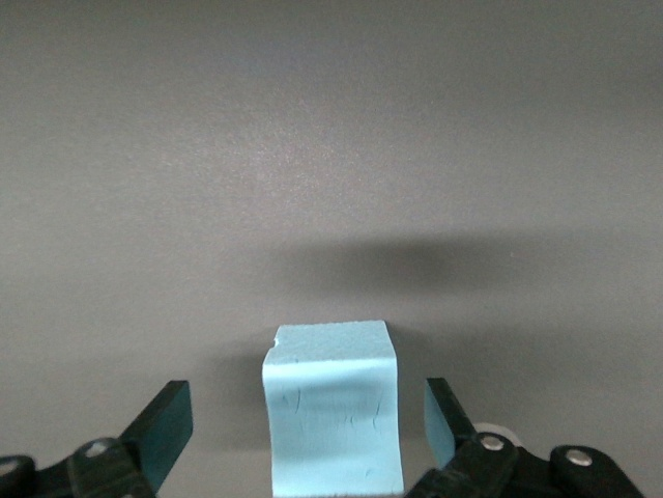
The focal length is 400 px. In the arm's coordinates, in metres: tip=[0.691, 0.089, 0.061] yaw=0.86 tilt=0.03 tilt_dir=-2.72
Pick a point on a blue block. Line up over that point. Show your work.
Blue block: at (332, 416)
Where the gripper would land: (309, 405)
Error right in the image ~ 0.009 m
Error up in the image ~ -0.004 m
Image right, in the arm's axes = (cos(yaw), sin(yaw)) = (cos(0.86), sin(0.86)) = (0.652, 0.758)
Image up, in the arm's axes = (-sin(yaw), cos(yaw)) = (-0.758, 0.652)
Move = error right * image right + error up * image up = 0.009 * (0.652, 0.758) + (-0.004) * (-0.758, 0.652) = (0.009, 0.004) m
Goal = tip + move = (0.691, 0.089) + (0.009, 0.004) = (0.700, 0.093) m
Length of the move = sqrt(0.009**2 + 0.004**2) = 0.010 m
Lined up to begin with (within 0.02 m)? 0.010 < 0.02, so yes
